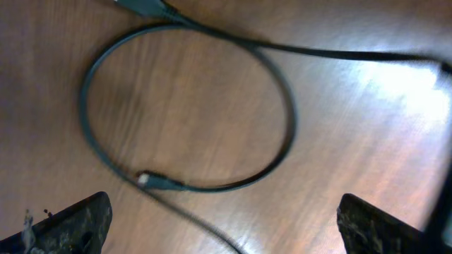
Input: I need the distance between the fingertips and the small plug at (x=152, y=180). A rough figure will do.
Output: 16 cm
